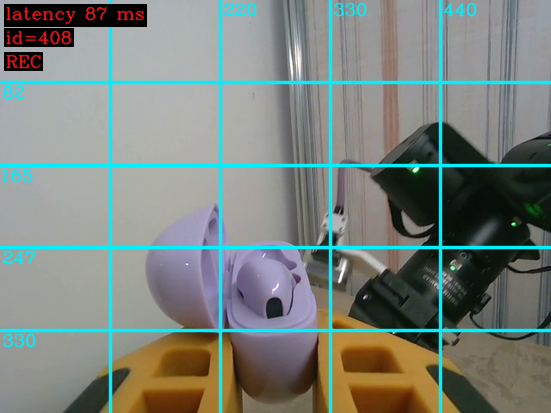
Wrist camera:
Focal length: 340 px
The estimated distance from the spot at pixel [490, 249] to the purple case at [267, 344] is 24.1 cm.
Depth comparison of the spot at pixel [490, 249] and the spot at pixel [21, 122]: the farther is the spot at pixel [21, 122].
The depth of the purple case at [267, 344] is 6.6 cm.
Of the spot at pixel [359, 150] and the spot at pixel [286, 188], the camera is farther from the spot at pixel [286, 188].
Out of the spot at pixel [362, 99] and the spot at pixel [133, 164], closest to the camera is the spot at pixel [133, 164].
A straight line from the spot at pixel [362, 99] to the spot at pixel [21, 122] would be 69.4 cm long.
